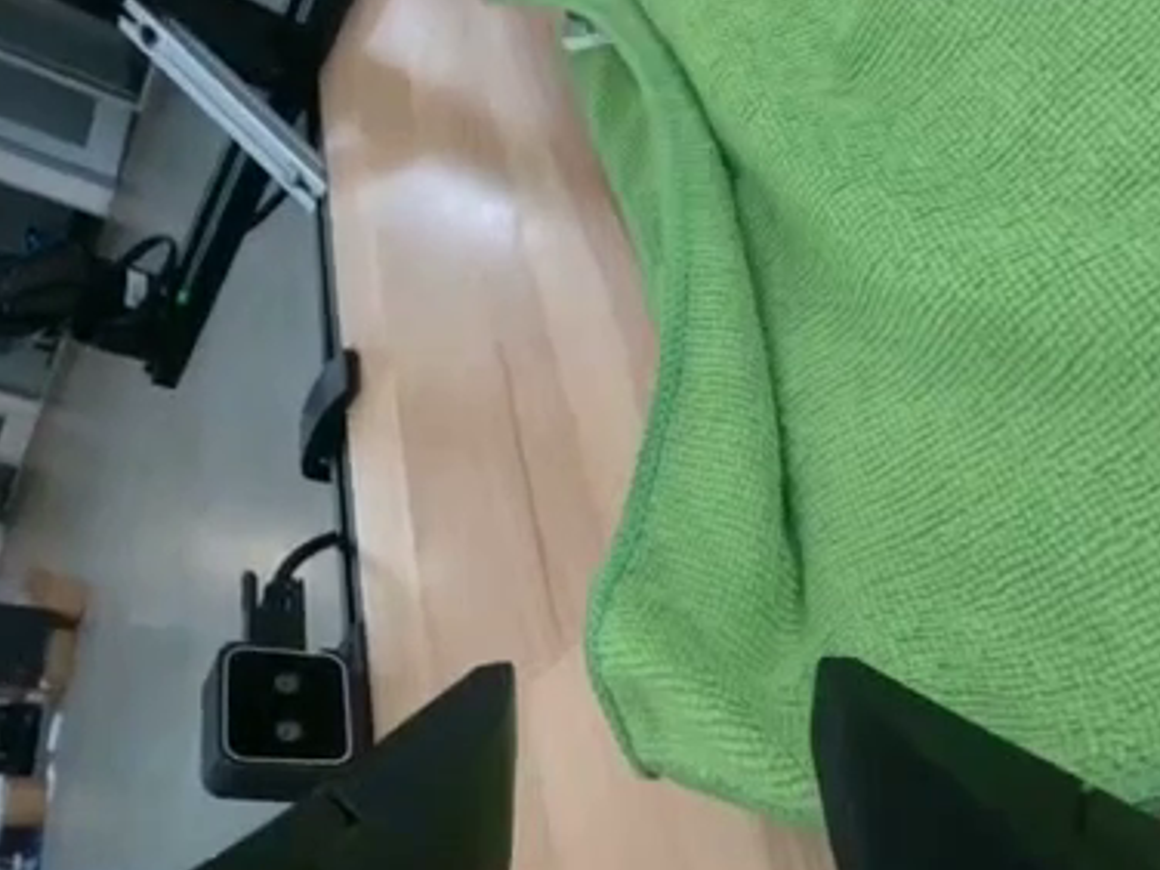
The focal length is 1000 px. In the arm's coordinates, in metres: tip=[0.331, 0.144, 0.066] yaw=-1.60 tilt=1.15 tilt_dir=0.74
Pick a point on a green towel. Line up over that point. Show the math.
Green towel: at (1093, 226)
Going straight down, the gripper lands at: (1071, 756)
Gap right in the image ≈ 0.020 m
Gap up in the image ≈ 0.083 m
Image right, in the arm's axes = (cos(yaw), sin(yaw)) = (cos(-1.60), sin(-1.60)) = (-0.029, -1.000)
Image up, in the arm's axes = (-sin(yaw), cos(yaw)) = (1.000, -0.029)
Move = gap right × image right + gap up × image up = 0.020 × (-0.029, -1.000) + 0.083 × (1.000, -0.029) = (0.082, -0.022) m
New position = tip + move = (0.331, 0.144) + (0.082, -0.022) = (0.413, 0.122) m
Length of the move = √(0.082² + (-0.022)²) = 0.085 m
Lined up already (within 0.02 m)? 0.085 ≥ 0.02, so no
